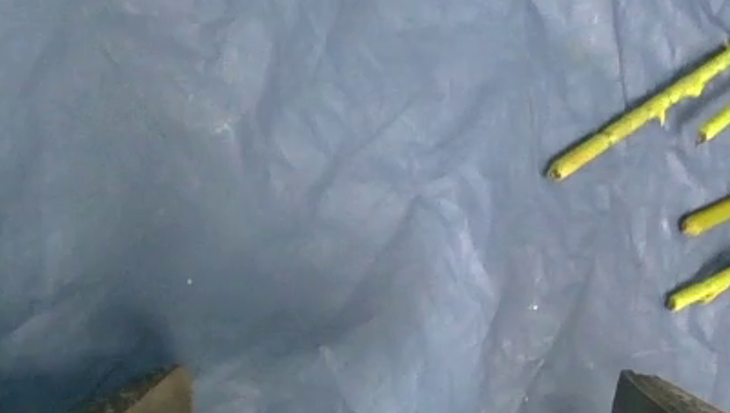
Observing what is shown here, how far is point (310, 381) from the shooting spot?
0.548 feet

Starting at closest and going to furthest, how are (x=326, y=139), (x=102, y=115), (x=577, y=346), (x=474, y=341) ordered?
(x=102, y=115), (x=326, y=139), (x=474, y=341), (x=577, y=346)

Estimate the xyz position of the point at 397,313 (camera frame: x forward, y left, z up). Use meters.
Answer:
(0.179, -0.008, -0.025)

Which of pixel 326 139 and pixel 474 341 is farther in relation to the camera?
pixel 474 341

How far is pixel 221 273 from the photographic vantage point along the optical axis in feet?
0.503

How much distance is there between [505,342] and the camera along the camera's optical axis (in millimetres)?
201

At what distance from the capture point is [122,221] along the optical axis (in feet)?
0.465

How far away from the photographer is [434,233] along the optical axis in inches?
7.23

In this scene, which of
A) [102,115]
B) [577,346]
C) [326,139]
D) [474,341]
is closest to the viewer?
[102,115]

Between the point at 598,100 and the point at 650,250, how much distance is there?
53 millimetres

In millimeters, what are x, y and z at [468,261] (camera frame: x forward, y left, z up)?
(191, -26, -14)

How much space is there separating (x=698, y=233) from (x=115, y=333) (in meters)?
0.188

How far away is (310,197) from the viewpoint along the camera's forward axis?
0.537ft

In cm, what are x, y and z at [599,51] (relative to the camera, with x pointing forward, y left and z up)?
(21.3, -6.4, 4.1)

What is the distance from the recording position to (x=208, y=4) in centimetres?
14.8

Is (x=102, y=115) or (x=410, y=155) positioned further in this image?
(x=410, y=155)

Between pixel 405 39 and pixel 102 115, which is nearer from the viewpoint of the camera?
pixel 102 115

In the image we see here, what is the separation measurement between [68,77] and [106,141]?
1.2 centimetres

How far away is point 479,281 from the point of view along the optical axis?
193mm

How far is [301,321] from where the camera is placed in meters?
0.165

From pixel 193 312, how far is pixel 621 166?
133 mm

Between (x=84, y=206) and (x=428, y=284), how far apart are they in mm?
80

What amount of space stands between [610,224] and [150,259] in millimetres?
134
